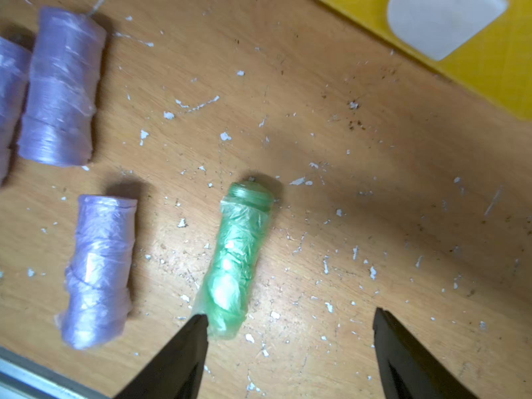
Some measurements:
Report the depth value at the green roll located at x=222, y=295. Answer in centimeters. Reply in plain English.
The camera is separated from the green roll located at x=222, y=295 by 16.5 cm.
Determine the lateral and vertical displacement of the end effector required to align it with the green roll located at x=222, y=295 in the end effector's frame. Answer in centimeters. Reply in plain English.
Aligning the claw with the green roll located at x=222, y=295 in the gripper's own frame takes 4.8 cm left and 4.6 cm down.
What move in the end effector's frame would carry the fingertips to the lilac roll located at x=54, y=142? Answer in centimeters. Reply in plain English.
The TCP reaches the lilac roll located at x=54, y=142 after a tool-frame translation of 16.5 cm left, 5.0 cm up and 9.3 cm forward.
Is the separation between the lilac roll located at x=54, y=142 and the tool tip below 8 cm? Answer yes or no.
no
